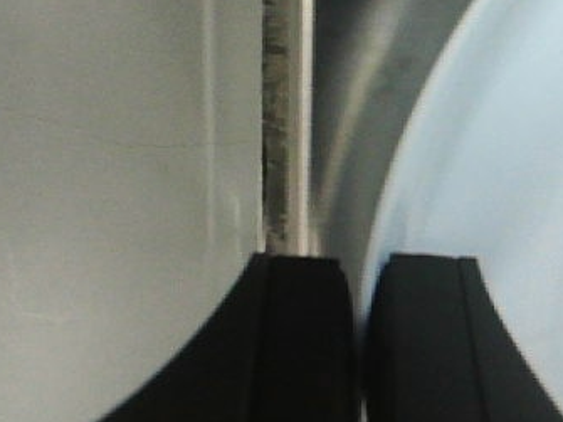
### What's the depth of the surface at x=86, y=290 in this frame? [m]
0.915

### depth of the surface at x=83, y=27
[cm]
89.7

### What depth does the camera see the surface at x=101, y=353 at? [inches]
36.2

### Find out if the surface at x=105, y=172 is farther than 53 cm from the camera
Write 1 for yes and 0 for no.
1

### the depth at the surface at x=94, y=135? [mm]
911

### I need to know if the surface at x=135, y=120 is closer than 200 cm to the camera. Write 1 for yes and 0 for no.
1

